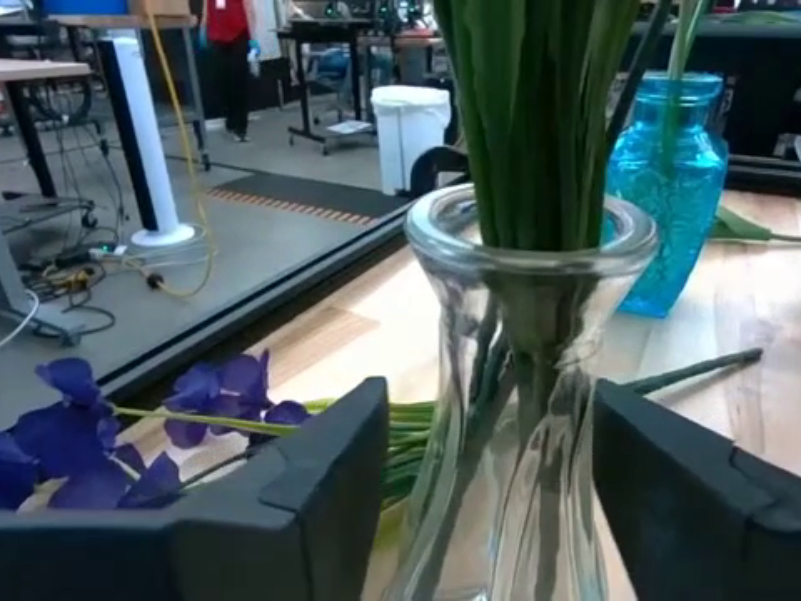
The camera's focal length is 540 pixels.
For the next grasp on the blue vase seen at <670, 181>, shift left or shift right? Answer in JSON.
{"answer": "right"}
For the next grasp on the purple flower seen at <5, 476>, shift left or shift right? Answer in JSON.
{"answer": "left"}
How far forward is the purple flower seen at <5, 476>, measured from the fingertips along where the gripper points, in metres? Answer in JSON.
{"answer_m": 0.018}
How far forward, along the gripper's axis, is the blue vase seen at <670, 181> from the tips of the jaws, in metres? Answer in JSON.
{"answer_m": 0.179}
